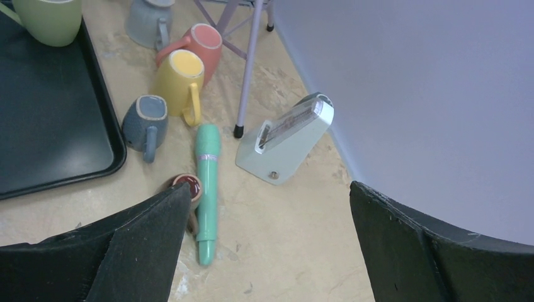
Prompt: Suppose the pink mug near (201, 40) stays put and the gripper edges left from the camera's view. Does the gap between them shrink?
Response: yes

Prompt: With y measured upward from the image's bottom edge, which of the pink mug near (201, 40) or the grey-blue mug near (145, 122) comes first when sorting by y ascending?
Response: the grey-blue mug

